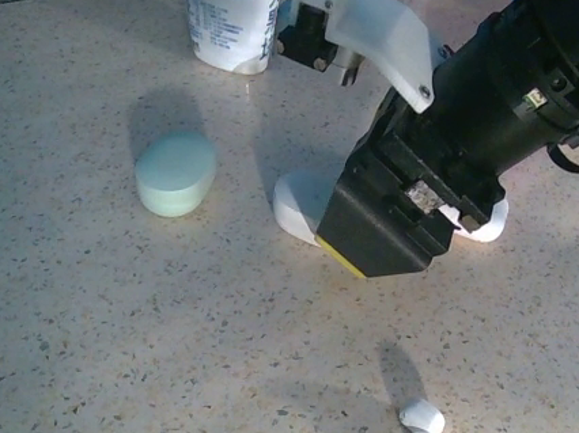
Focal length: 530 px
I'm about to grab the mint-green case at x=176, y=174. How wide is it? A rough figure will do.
Probably around 4cm.
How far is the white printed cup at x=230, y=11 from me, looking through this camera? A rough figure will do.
Roughly 39cm.
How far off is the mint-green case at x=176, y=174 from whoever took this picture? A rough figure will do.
31cm or so.
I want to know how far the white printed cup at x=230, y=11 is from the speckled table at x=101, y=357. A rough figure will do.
I get 28cm.
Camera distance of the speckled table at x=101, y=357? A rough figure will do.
It's 25cm away.
